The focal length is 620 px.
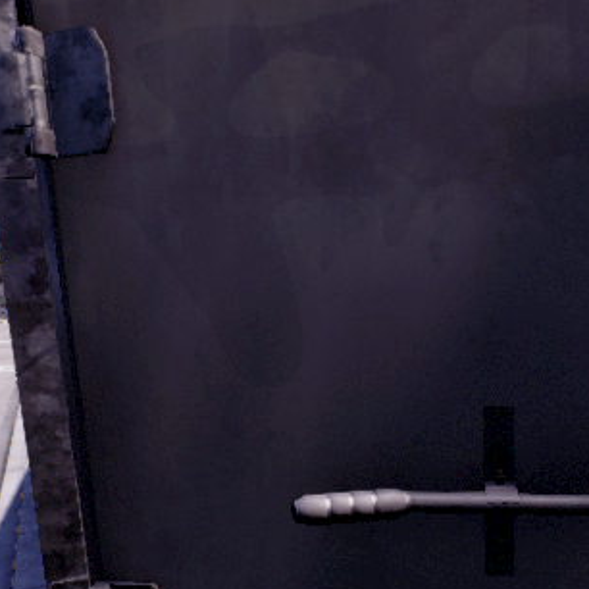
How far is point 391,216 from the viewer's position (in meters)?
1.05

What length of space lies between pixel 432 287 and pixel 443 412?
0.21 metres

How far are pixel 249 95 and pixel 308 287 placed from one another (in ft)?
1.10

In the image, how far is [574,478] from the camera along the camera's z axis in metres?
0.99

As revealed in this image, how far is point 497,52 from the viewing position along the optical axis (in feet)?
3.32

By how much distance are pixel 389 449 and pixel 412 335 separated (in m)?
0.21

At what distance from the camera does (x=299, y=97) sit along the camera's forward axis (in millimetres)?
1081

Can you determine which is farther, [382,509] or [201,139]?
[201,139]

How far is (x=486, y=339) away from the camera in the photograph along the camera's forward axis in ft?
3.35

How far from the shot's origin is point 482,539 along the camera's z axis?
40.5 inches

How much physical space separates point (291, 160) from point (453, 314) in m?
0.38

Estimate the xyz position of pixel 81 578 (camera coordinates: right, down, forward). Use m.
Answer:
(-0.42, 0.57, 1.16)

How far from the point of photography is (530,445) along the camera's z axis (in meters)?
1.01

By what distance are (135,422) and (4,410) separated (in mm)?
19693

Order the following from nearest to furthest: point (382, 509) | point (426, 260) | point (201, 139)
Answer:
point (382, 509)
point (426, 260)
point (201, 139)

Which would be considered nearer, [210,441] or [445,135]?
[445,135]

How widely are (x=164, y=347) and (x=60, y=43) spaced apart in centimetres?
56

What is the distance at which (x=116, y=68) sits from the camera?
115 centimetres

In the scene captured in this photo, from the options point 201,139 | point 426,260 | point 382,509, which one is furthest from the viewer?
point 201,139

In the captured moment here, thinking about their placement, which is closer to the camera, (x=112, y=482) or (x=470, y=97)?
(x=470, y=97)

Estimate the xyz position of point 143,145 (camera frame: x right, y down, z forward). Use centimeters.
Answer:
(-27, -26, 115)

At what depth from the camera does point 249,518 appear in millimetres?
1125

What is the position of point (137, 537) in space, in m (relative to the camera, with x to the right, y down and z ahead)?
(-0.31, 0.49, 1.18)
